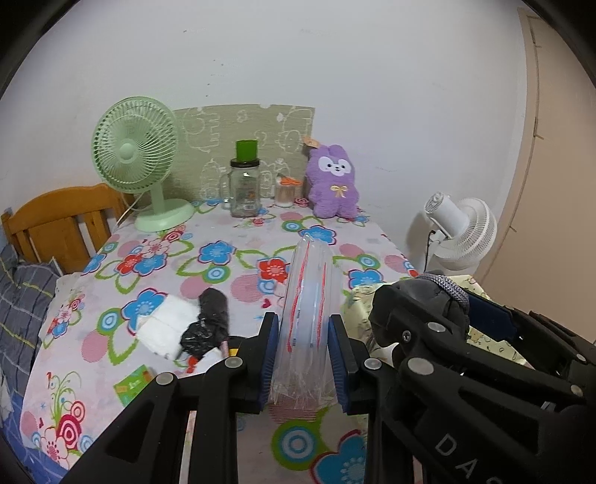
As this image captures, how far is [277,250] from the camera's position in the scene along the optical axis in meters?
0.440

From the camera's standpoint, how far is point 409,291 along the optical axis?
102 millimetres

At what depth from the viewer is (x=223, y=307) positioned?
0.281 metres

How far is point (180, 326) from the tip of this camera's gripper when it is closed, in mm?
195

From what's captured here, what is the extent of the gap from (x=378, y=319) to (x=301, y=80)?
642mm

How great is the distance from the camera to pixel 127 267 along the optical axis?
355 mm

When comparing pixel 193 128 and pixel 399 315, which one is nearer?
pixel 399 315

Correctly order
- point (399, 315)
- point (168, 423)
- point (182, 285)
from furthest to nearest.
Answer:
point (182, 285) > point (399, 315) > point (168, 423)

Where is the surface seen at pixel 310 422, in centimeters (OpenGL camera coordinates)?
(1.1, -16.6, -19.3)

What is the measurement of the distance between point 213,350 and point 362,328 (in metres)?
0.160

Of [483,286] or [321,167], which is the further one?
[483,286]

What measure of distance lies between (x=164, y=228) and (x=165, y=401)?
1.723 ft

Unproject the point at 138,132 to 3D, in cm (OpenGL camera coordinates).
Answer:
(-30.8, 24.2, -30.2)

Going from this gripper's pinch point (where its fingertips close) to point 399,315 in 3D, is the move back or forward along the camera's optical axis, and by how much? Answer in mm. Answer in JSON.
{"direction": "back", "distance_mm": 42}

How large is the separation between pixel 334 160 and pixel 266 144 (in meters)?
0.194

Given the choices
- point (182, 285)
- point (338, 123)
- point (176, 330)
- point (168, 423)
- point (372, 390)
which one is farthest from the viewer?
point (338, 123)

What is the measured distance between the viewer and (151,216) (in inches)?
19.27

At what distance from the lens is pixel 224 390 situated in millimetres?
62

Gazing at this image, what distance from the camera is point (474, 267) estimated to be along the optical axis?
1.025 meters

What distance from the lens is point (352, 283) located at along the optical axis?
380mm

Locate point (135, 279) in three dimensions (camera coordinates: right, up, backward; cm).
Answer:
(-29.6, -3.3, -33.5)

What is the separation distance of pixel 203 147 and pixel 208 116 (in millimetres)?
93

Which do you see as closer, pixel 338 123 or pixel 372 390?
pixel 372 390

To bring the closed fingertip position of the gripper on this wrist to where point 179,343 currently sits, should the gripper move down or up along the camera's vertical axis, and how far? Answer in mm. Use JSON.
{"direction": "down", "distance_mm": 61}

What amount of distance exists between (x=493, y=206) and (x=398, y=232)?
2.063 feet

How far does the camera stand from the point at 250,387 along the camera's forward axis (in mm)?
69

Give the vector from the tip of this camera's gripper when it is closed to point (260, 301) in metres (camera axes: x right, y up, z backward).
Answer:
(-0.058, -0.026, -0.198)
